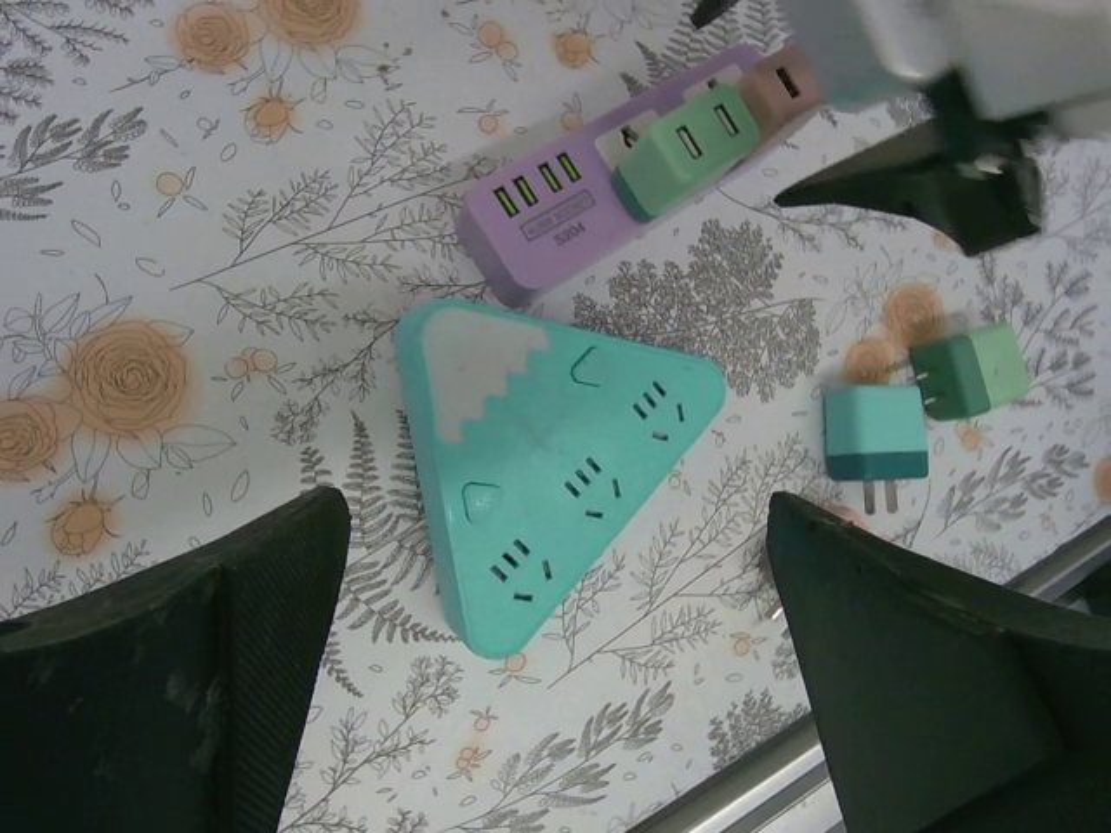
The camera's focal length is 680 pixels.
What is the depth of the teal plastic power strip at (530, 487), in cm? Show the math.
Physical size ≈ 12.6 cm
Edges: (489, 656), (570, 327)
Size in the image = √((570 - 489)² + (656 - 327)²) = 339 px
Distance from the camera = focal length × physical size / size in the image = 680 × 12.6 / 339 = 25.3 cm
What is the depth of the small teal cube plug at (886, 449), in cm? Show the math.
Physical size ≈ 4.6 cm
Edges: (825, 449), (927, 449)
Size in the image = 927 - 825 = 102 px
Distance from the camera = focal length × physical size / size in the image = 680 × 4.6 / 102 = 30.7 cm
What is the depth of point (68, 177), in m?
0.25
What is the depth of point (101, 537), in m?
0.25
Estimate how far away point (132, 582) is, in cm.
9.3
